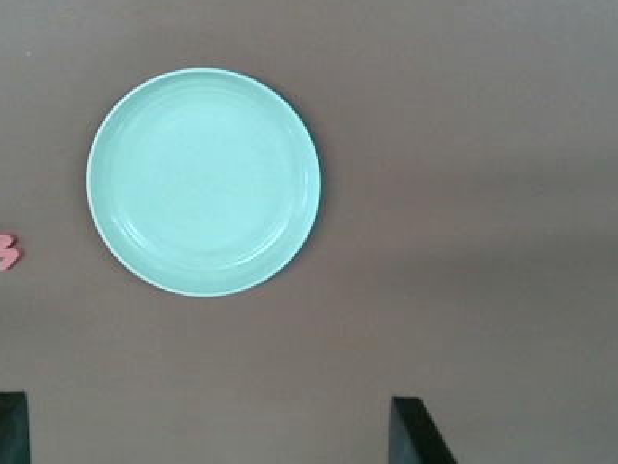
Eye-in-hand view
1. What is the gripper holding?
The gripper isn't holding anything.
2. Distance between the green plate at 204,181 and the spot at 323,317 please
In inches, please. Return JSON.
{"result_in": 6.6}
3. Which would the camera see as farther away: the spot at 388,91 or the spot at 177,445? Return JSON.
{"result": "spot at 177,445"}
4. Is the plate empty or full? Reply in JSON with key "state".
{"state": "empty"}
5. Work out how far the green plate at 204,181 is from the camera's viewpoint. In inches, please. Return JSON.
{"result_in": 21.1}
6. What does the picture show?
A round mint-green plate lies on a plain brownish-grey surface, with a small pink object at the left edge and two dark gripper fingers at the bottom.
